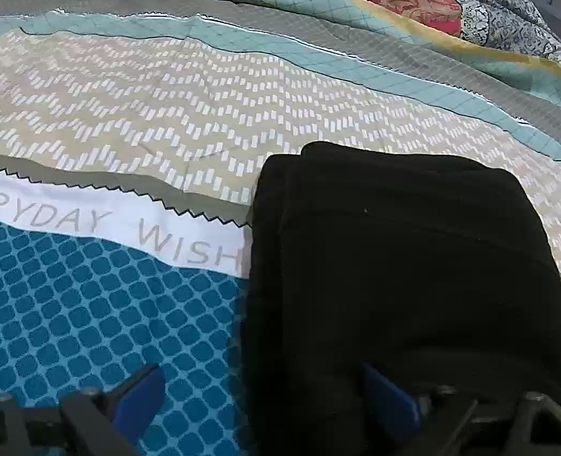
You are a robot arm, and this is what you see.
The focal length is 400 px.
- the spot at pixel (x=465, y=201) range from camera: 0.190 m
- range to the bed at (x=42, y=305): 0.173 m
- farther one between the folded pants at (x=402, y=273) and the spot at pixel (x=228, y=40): The spot at pixel (x=228, y=40)
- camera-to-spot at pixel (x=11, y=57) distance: 0.347 m
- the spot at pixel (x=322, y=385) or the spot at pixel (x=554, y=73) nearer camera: The spot at pixel (x=322, y=385)
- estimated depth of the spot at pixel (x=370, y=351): 0.139 m
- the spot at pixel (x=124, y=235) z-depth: 0.220 m
